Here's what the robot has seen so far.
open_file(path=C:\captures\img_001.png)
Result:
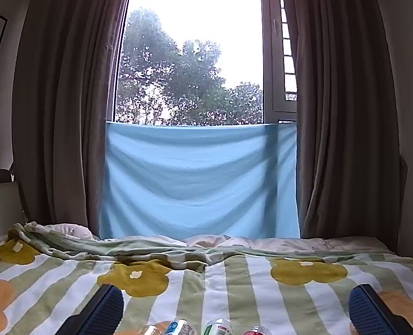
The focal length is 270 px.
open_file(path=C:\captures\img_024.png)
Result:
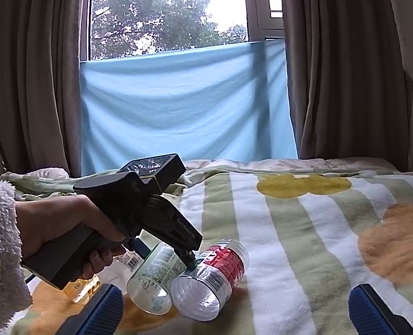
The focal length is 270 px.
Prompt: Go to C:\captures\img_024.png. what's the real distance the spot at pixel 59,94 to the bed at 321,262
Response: 1.26m

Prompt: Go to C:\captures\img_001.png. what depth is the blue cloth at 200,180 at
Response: 1.40m

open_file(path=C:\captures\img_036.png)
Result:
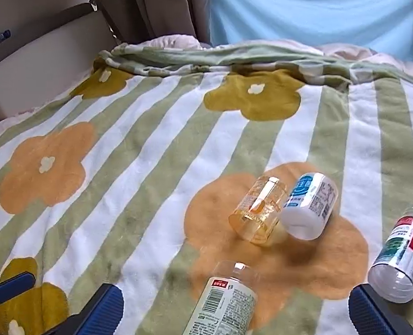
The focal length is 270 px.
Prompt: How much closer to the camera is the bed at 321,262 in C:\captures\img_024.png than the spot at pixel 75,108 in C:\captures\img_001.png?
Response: 0.85m

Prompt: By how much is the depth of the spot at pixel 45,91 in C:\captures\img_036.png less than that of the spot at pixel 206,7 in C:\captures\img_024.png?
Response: 0.32m

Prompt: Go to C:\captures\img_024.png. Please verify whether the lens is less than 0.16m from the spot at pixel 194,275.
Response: nope

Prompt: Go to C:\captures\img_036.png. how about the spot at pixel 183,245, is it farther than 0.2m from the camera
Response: yep

